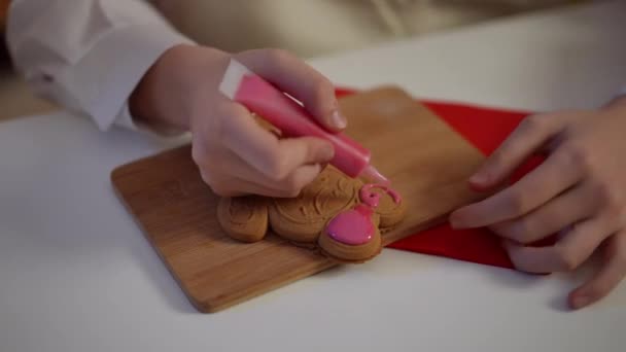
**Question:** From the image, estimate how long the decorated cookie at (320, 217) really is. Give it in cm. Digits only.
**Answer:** 13.5

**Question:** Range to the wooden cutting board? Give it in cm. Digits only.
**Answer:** 70.2

